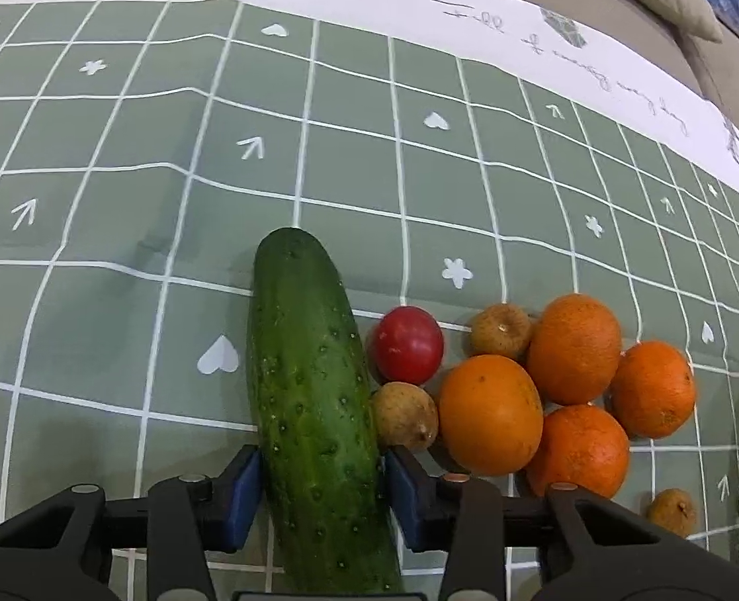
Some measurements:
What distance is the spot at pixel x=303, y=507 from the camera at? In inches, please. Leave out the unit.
5.1
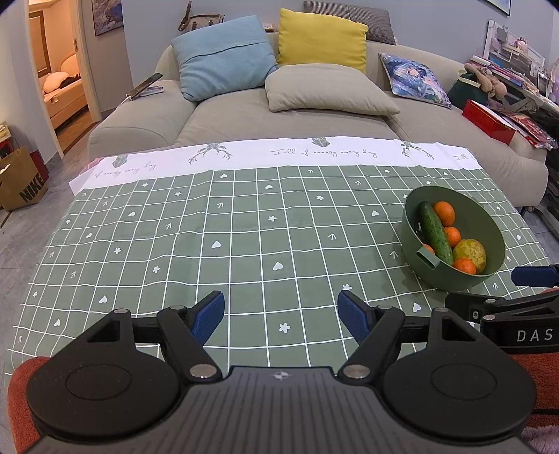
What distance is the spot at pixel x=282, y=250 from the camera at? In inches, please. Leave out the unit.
15.7
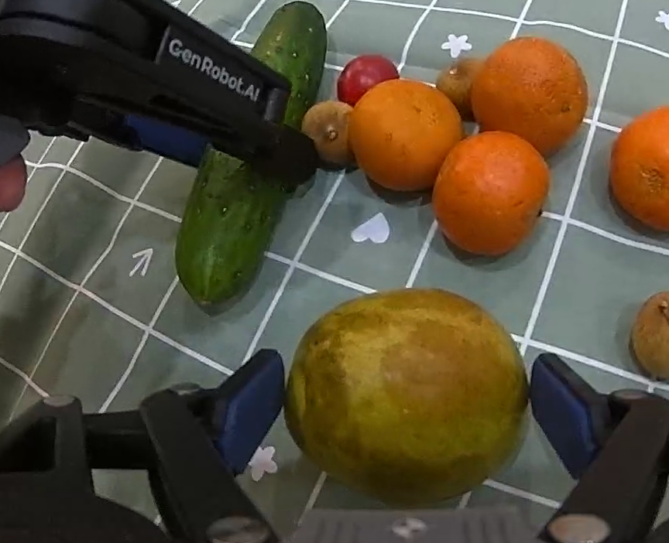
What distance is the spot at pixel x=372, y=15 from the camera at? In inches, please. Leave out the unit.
10.8
